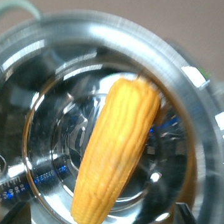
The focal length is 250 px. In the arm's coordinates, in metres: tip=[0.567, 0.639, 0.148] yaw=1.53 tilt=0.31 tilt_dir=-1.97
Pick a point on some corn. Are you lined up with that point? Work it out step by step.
Corn: at (116, 148)
Spot straight below the gripper: (125, 188)
Offset right in the picture ≈ -0.002 m
Offset up in the picture ≈ 0.036 m
Picture right, in the arm's axes = (cos(yaw), sin(yaw)) = (cos(1.53), sin(1.53)) = (0.041, 0.999)
Picture up, in the arm's axes = (-sin(yaw), cos(yaw)) = (-0.999, 0.041)
Move = offset right × picture right + offset up × picture up = -0.002 × (0.041, 0.999) + 0.036 × (-0.999, 0.041) = (-0.036, -0.001) m
Target = tip + move = (0.567, 0.639) + (-0.036, -0.001) = (0.531, 0.638) m
Length of the move = √((-0.036)² + (-0.001)²) = 0.036 m
Lined up (within 0.02 m)? 0.036 ≥ 0.02, so no
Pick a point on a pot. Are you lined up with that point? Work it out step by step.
Pot: at (214, 151)
Spot straight below the gripper: (125, 188)
Offset right in the picture ≈ 0.072 m
Offset up in the picture ≈ 0.038 m
Picture right, in the arm's axes = (cos(yaw), sin(yaw)) = (cos(1.53), sin(1.53)) = (0.041, 0.999)
Picture up, in the arm's axes = (-sin(yaw), cos(yaw)) = (-0.999, 0.041)
Move = offset right × picture right + offset up × picture up = 0.072 × (0.041, 0.999) + 0.038 × (-0.999, 0.041) = (-0.035, 0.073) m
Target = tip + move = (0.567, 0.639) + (-0.035, 0.073) = (0.532, 0.712) m
Length of the move = √((-0.035)² + 0.073²) = 0.081 m
Lined up (within 0.02 m)? 0.081 ≥ 0.02, so no
